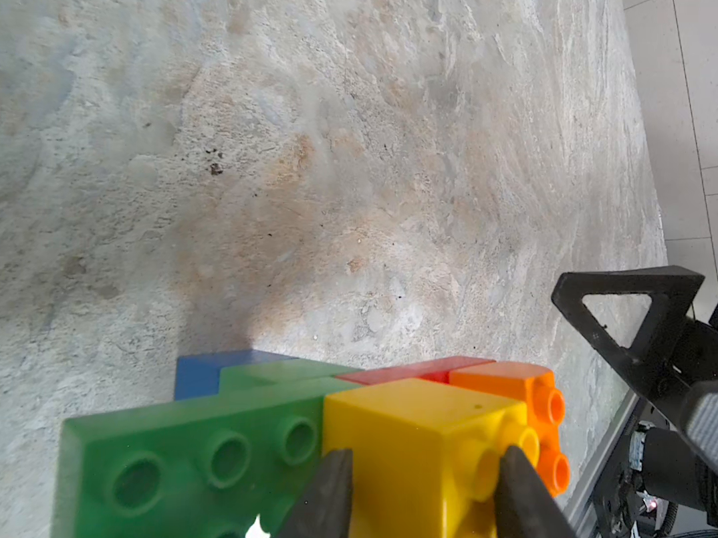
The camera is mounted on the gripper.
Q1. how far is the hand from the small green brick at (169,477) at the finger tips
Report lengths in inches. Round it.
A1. 2 inches

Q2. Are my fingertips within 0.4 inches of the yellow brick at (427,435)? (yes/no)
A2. no

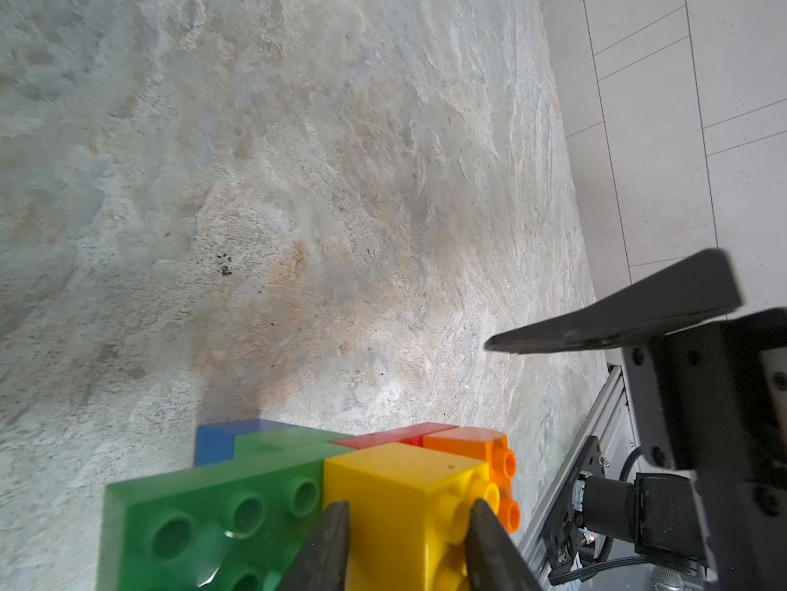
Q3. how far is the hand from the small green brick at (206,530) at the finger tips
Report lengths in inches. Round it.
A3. 2 inches

